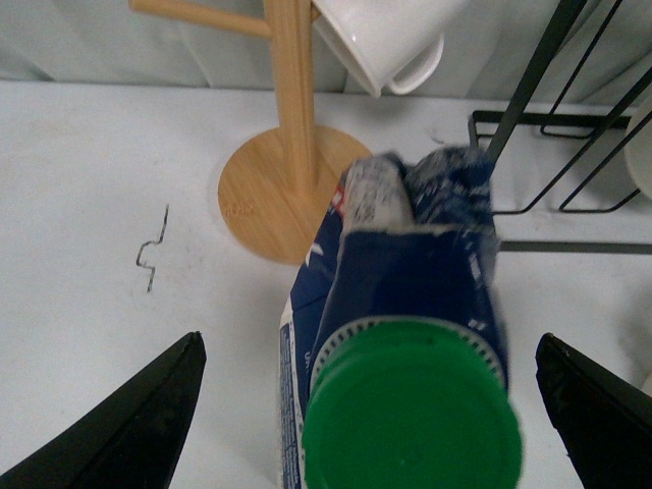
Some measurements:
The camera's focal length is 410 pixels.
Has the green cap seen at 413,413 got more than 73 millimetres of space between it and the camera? nope
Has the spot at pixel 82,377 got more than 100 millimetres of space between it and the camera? yep
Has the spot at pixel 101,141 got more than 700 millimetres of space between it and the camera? nope
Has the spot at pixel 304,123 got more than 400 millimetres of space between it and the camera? nope
